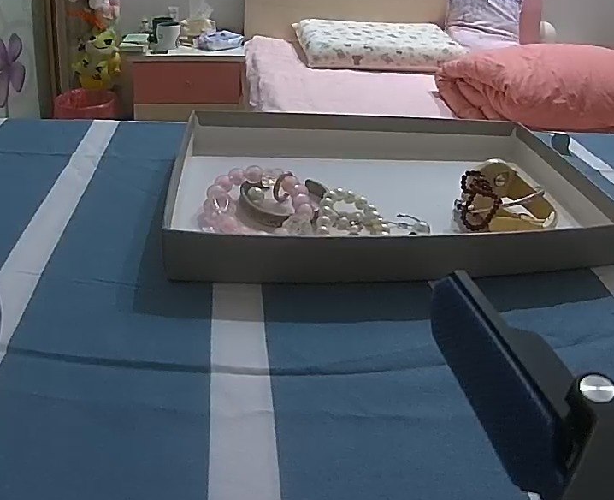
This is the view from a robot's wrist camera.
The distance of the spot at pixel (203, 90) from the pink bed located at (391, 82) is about 0.72 metres.
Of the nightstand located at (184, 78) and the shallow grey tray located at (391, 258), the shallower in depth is the shallow grey tray.
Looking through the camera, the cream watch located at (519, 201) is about 0.35 metres away.
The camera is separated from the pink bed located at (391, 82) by 1.75 metres.
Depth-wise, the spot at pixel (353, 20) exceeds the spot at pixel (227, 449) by 1.92 metres.
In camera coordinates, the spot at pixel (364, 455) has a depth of 0.21 metres.
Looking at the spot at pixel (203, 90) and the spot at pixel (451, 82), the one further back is the spot at pixel (203, 90).
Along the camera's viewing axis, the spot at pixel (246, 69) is 1.91 metres out.
